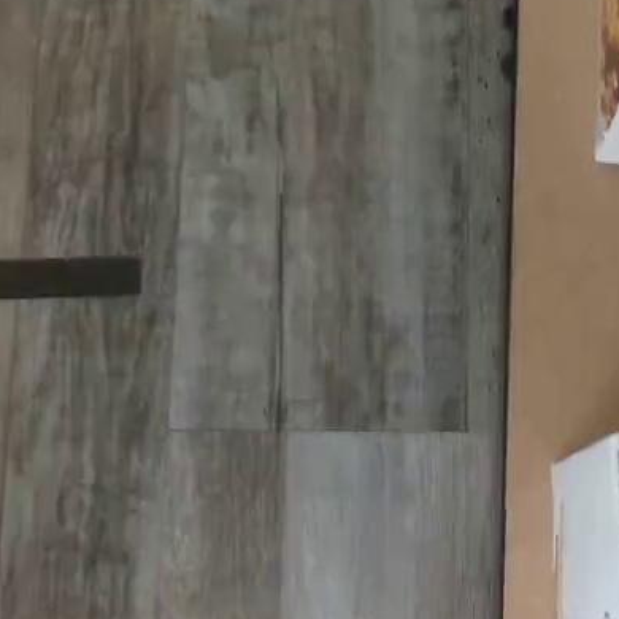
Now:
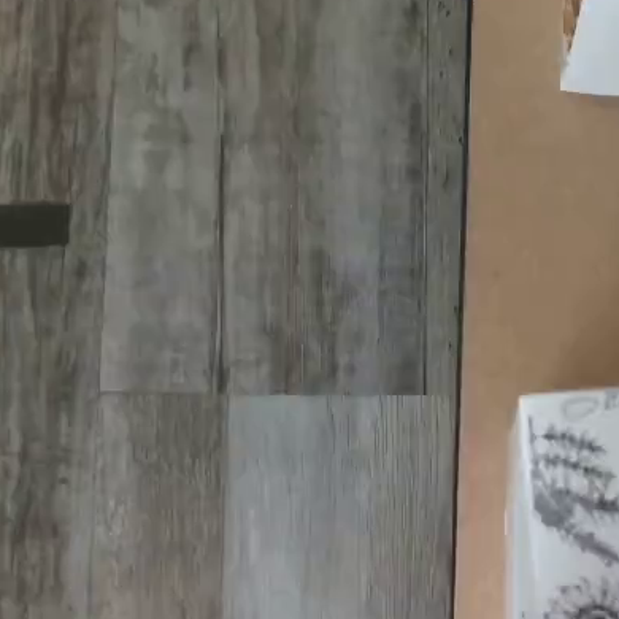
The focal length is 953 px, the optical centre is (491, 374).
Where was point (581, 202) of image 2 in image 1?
[615, 259]
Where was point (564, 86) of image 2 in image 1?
[598, 157]
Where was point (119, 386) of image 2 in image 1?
[186, 423]
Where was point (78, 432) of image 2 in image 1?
[148, 466]
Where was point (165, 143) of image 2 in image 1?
[230, 202]
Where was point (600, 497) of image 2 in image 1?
out of view
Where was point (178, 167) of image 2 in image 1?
[241, 224]
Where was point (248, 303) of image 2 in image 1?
[304, 348]
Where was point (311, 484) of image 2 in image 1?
[362, 514]
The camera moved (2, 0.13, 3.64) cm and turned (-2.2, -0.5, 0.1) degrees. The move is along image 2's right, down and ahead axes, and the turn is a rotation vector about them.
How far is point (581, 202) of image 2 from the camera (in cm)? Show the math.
In image 1: (615, 259)
Lens distortion: small
Corrected for the turn = (615, 259) rotated by (2.2, 0.5, -0.1) degrees = (624, 221)
Disparity in x = 624 - 581 = 43 px
Pixels from centre = 624 - 491 = 133 px
Depth = (focal length · move right - pixels from centre · move ahead) / disparity = (953 · 2 - 133 · 3.64) / 43 = (1906 - 484.12) / 43 = 1421.88 / 43 = 33.1 cm
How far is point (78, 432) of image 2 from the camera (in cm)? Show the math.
In image 1: (148, 466)
Lens distortion: small
Corrected for the turn = (148, 466) rotated by (2.2, 0.5, -0.1) degrees = (158, 430)
Disparity in x = 158 - 78 = 80 px
Pixels from centre = 158 - 491 = -333 px
Depth = (focal length · move right - pixels from centre · move ahead) / disparity = (953 · 2 - (-333) · 3.64) / 80 = (1906 - (-1212.12)) / 80 = 3118.12 / 80 = 39.0 cm
